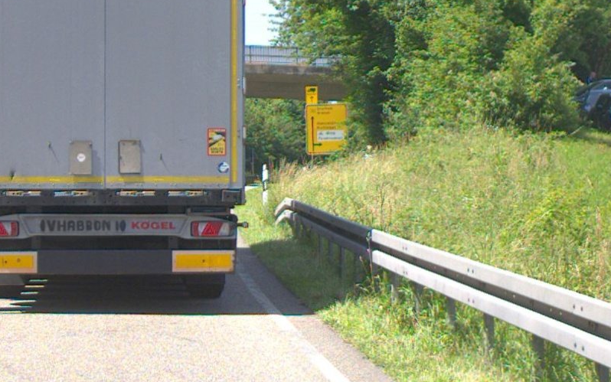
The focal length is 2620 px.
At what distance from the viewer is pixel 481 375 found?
656 inches

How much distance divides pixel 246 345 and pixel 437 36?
2162 inches

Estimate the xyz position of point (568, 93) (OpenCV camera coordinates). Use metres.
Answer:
(6.12, -2.25, 61.70)

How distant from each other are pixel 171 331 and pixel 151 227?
173 centimetres

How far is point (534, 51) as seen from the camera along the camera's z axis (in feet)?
199

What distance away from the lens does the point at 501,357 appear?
56.5ft

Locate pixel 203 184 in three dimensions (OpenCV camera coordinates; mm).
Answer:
(-902, -55, 23132)

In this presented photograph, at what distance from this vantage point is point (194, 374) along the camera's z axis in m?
17.6

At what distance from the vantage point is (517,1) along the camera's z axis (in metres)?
63.7

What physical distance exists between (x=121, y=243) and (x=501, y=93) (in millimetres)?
36907

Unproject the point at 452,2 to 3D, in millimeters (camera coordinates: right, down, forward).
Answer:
(3843, -4893, 68861)

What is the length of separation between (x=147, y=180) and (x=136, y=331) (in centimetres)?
203

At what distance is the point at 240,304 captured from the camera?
83.9ft

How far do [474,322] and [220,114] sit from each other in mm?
4615

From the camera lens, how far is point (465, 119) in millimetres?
66827

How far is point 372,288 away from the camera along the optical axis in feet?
84.5

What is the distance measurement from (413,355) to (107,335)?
3.64m

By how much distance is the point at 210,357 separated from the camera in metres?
19.0
